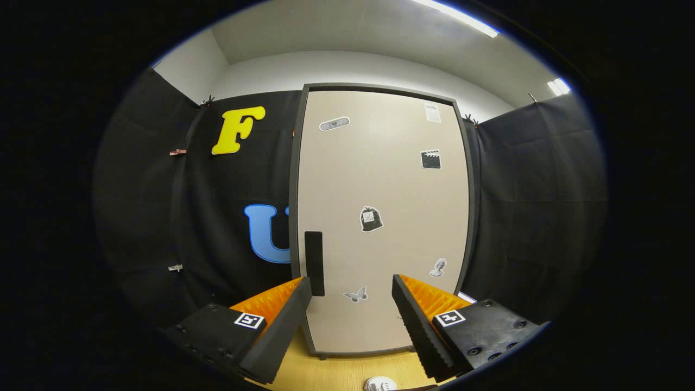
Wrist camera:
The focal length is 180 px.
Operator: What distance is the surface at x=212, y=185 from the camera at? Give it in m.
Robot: Roughly 0.743 m from the viewpoint.
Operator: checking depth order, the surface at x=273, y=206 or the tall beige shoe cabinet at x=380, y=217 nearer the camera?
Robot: The tall beige shoe cabinet at x=380, y=217 is the nearer one.
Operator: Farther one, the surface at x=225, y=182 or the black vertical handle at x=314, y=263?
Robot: Looks like the surface at x=225, y=182.
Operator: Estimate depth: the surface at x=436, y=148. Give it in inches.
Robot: 12.7 in, roughly.
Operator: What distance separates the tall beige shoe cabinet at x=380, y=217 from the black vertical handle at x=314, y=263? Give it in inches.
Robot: It comes to 6.0 in.
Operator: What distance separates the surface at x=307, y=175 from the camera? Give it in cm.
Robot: I'd say 30.8 cm.
